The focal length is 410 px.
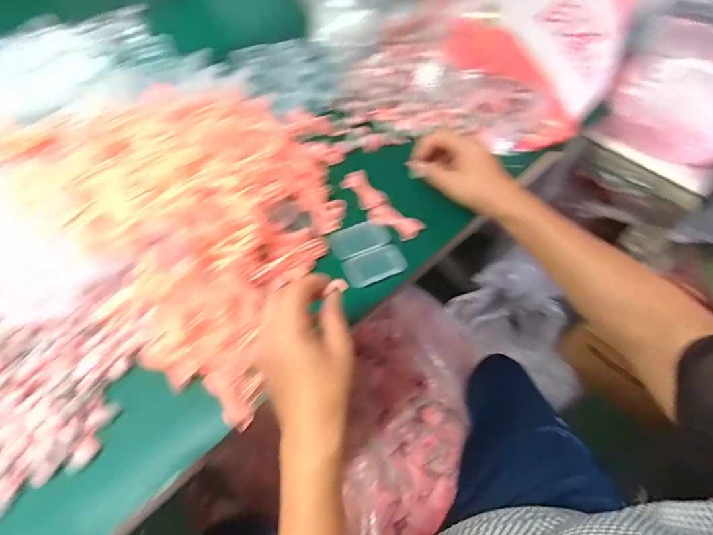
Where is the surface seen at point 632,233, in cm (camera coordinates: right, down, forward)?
(48.7, -6.0, 72.1)

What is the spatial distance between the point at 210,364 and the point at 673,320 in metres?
0.415

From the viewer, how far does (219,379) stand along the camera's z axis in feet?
1.219

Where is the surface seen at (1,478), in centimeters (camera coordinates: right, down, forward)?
(-28.5, 16.9, 32.7)

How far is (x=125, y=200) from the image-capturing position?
380 millimetres

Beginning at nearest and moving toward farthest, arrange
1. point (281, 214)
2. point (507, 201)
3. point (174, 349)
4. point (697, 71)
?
point (174, 349), point (507, 201), point (281, 214), point (697, 71)

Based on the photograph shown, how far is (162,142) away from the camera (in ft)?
1.421

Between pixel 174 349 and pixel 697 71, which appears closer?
pixel 174 349

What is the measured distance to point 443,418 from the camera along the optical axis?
2.248ft

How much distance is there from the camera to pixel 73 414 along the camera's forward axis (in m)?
0.353

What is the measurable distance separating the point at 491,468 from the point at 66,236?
1.849 feet

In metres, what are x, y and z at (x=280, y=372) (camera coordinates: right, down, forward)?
(-0.054, 0.075, 0.291)

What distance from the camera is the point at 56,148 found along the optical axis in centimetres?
43.4

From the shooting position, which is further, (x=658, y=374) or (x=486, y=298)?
(x=486, y=298)

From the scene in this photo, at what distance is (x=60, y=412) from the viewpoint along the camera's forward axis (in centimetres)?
35.1

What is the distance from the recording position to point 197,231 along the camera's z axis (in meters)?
0.387

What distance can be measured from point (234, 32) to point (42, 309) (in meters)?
0.664

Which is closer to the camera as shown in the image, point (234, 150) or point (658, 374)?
point (658, 374)

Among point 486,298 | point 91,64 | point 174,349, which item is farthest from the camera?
point 486,298

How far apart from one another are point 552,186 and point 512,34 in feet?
1.144

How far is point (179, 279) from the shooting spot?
0.371 meters

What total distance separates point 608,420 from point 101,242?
3.648ft

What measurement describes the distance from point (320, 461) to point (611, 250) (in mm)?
335
